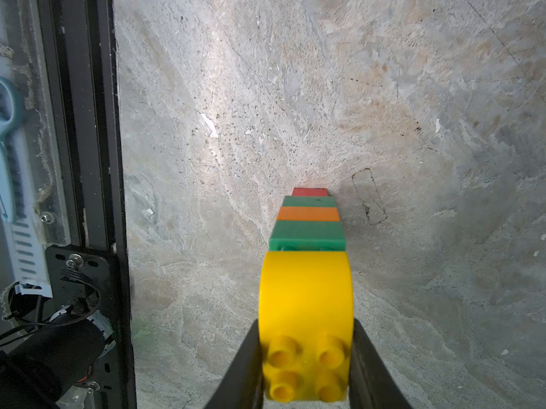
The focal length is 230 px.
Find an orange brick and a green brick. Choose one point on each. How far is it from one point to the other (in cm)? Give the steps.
Orange brick: pixel (289, 213), depth ~ 12.2 cm
Green brick: pixel (296, 235), depth ~ 10.1 cm
Offset in the image plane ~ 0.9 cm
Depth offset = 12.2 - 10.1 = 2.1 cm
Distance = sqrt(offset in the image plane**2 + depth offset**2) = sqrt(0.9**2 + 2.1**2) = 2.3 cm
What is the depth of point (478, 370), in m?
0.289
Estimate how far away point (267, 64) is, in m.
0.196
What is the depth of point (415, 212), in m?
0.230
